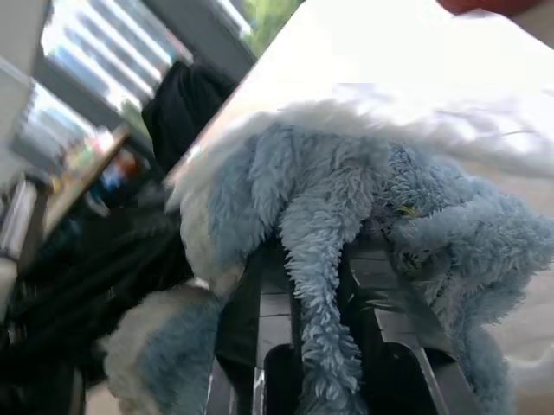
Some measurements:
Query: What's the camera depth reading for the spot at pixel [452, 335]?
(a) 79 millimetres
(b) 188 millimetres
(c) 122 millimetres
(d) 51 millimetres
Result: a
Query: Estimate the real-world distance between the spot at pixel [268, 181] and the spot at pixel [328, 234].
(a) 71 millimetres
(b) 19 millimetres
(c) 140 millimetres
(d) 36 millimetres
Result: b
Query: How far off is the blue towel at [346, 194] from whoever took this picture?
(a) 43 millimetres
(b) 14 millimetres
(c) 25 millimetres
(d) 75 millimetres
Result: d
Query: Which of the spot at pixel [535, 47] or the spot at pixel [268, 181] is the shorter distance from the camera?
(a) the spot at pixel [268, 181]
(b) the spot at pixel [535, 47]
Result: a
